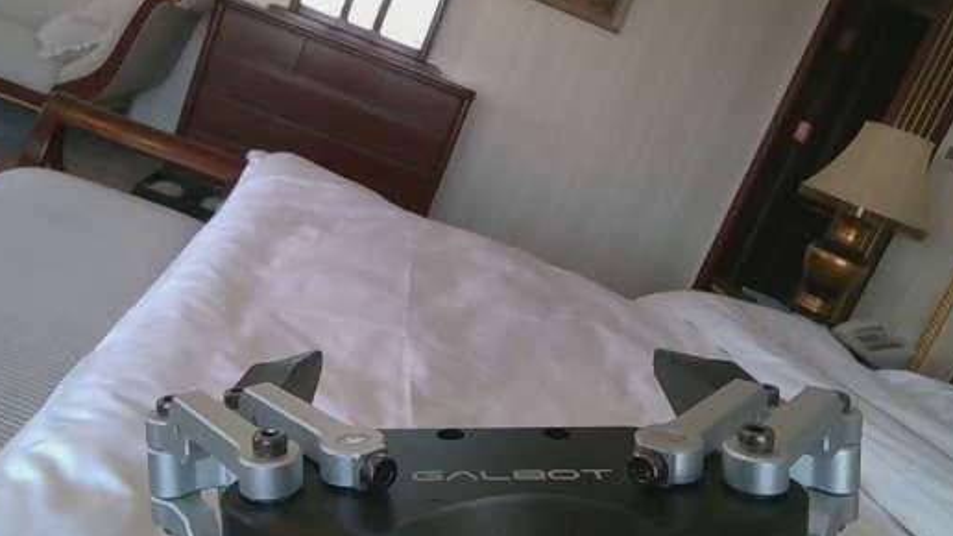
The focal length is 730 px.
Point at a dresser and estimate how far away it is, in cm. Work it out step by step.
Position in the image: (285, 82)
Edges: (197, 60), (453, 145)
Size in the image = sqrt((453 - 197)^2 + (145 - 60)^2) = 270 px
Physical size ≈ 112.1 cm
Distance from the camera = focal length * physical size / size in the image = 730 * 112.1 / 270 = 303.1 cm
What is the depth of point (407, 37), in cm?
347.5
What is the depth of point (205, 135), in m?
3.063
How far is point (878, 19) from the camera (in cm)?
346.0
